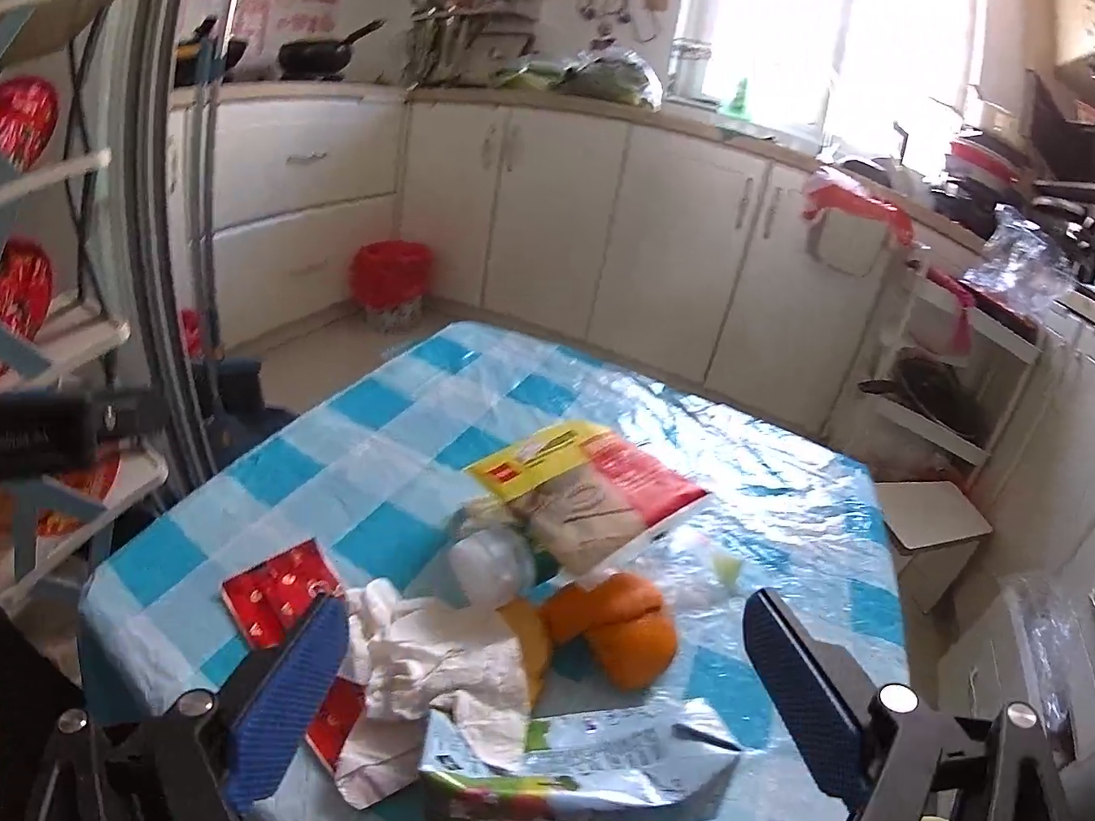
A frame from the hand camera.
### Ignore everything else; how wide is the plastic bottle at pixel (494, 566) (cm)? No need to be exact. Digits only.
4

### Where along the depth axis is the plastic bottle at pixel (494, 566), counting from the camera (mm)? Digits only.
250

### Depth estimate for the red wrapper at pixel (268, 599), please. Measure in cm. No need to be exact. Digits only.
24

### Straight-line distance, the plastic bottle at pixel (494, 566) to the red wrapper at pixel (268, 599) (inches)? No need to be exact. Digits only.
5

